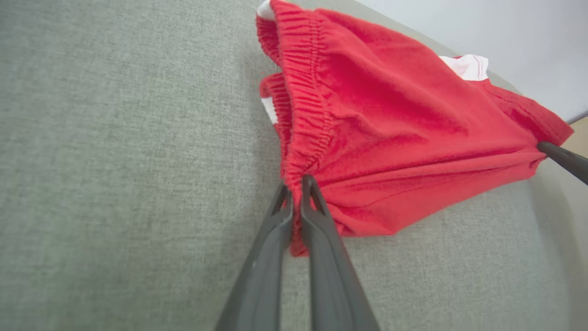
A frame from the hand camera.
estimated depth of the elastic waistband at <303, 105>: 4 in
depth of the point at <124, 255>: 3 in
the point at <483, 189> depth (from camera): 7 in
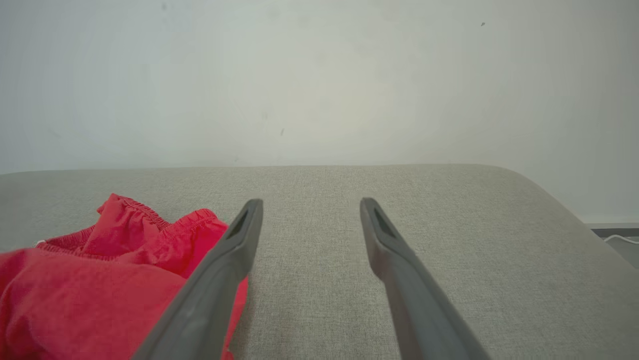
estimated depth of the point at <87, 187>: 14 in
depth of the point at <93, 130>: 21 in
the point at <444, 142> depth (from camera): 21 in
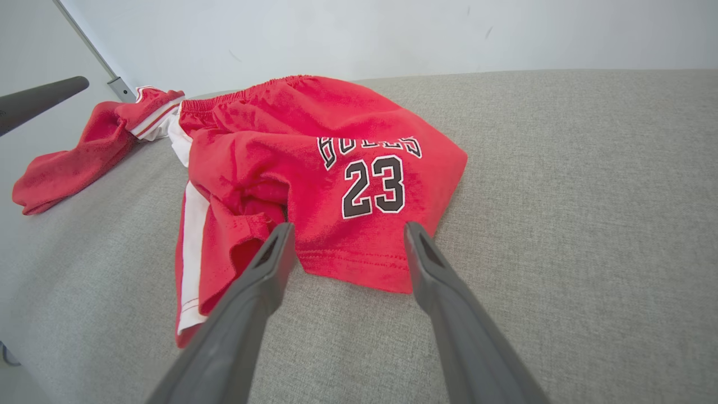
estimated depth of the point at <148, 219>: 10 in
depth of the printed leg hem at <359, 264>: 6 in
the point at <311, 107> depth (from camera): 10 in
